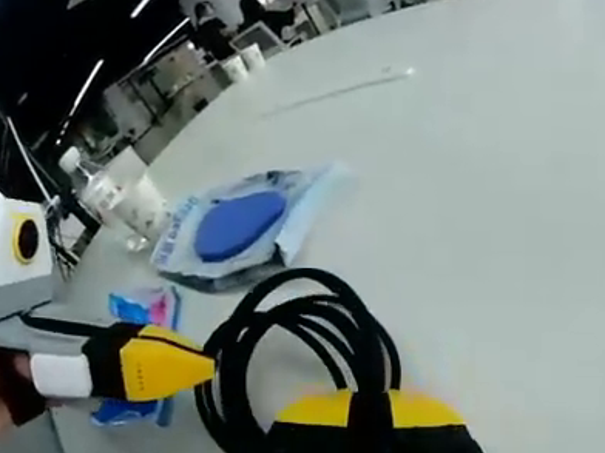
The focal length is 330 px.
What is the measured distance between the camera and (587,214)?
0.416 ft

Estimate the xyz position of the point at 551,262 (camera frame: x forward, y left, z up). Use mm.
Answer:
(125, -121, -16)

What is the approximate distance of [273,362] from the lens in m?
0.178

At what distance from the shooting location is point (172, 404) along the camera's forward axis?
7.81 inches

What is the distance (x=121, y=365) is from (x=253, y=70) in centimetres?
109.6

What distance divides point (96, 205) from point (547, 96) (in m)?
0.520

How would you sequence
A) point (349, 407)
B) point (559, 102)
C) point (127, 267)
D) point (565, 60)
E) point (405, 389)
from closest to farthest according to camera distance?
point (349, 407) → point (405, 389) → point (559, 102) → point (565, 60) → point (127, 267)

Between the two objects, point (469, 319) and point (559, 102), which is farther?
point (559, 102)

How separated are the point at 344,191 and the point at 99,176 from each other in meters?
0.336

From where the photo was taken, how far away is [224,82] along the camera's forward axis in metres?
4.181

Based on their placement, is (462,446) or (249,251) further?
(249,251)

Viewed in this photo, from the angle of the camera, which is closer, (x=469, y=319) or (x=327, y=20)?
(x=469, y=319)

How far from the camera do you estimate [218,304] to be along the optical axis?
9.59 inches

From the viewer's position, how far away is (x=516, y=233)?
0.148 meters

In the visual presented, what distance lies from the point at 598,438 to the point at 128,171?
93.78 inches

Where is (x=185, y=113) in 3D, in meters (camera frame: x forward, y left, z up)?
(4.738, 1.901, 1.781)

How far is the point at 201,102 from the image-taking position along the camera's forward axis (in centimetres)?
464.0

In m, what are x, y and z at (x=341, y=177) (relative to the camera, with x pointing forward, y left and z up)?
(0.271, -0.032, 0.041)

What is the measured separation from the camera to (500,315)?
12.5cm

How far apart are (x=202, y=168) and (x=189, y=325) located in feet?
1.048

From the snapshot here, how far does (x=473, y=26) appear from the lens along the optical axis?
412 millimetres

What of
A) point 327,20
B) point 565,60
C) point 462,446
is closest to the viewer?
point 462,446

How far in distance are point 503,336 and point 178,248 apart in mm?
310
